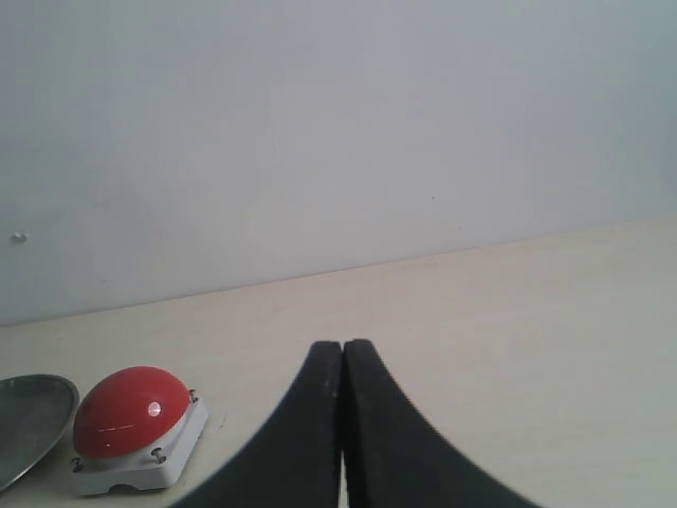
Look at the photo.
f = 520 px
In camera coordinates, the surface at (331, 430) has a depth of 8.1 cm.
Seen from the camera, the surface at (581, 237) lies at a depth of 65.7 cm.
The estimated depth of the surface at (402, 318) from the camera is 56.1 cm.
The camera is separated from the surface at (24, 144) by 66.1 cm.
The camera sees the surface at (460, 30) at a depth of 58.6 cm.
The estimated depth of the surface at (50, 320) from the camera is 75.8 cm.
